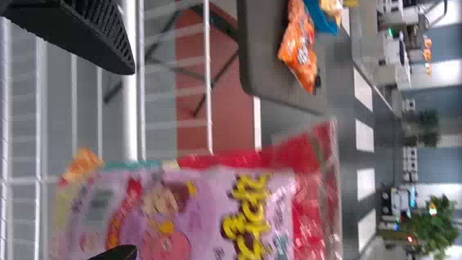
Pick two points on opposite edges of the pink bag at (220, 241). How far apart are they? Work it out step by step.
True size: about 19.6 cm
Endpoints: (54, 246), (341, 238)
Apparent size = sqrt((341 - 54)^2 + (246 - 238)^2) = 287 px
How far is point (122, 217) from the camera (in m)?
0.211
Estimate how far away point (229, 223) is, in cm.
19.5
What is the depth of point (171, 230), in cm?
20.1
